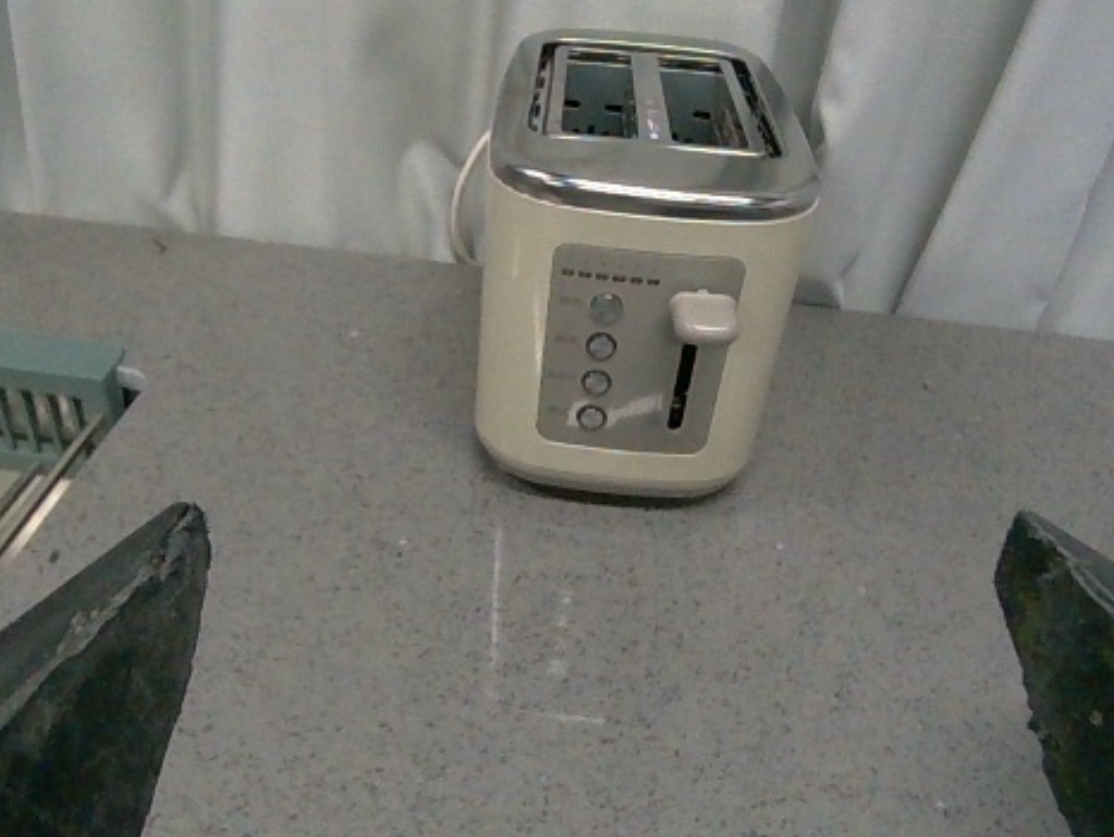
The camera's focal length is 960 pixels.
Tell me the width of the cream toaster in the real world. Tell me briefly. Width-wise, the cream toaster comes in at 14.0 cm.
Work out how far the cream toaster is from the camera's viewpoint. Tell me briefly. The cream toaster sits 40.0 cm from the camera.
